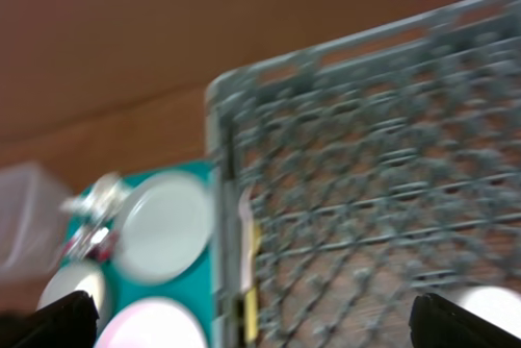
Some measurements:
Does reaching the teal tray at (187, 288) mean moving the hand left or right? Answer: For the teal tray at (187, 288), it's left.
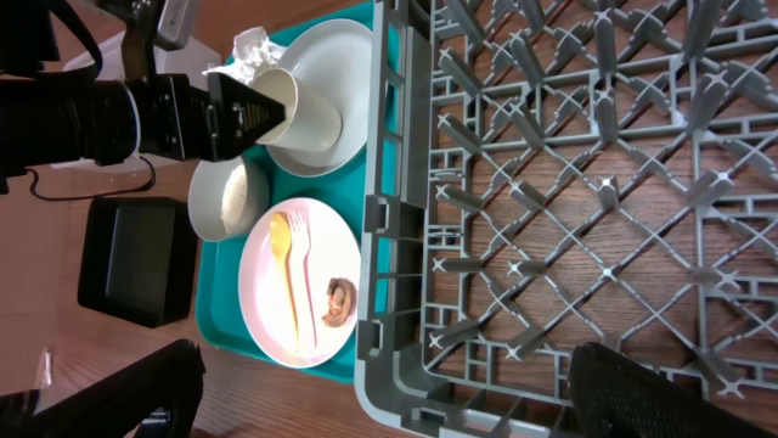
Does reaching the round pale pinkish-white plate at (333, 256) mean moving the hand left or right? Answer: For the round pale pinkish-white plate at (333, 256), it's left.
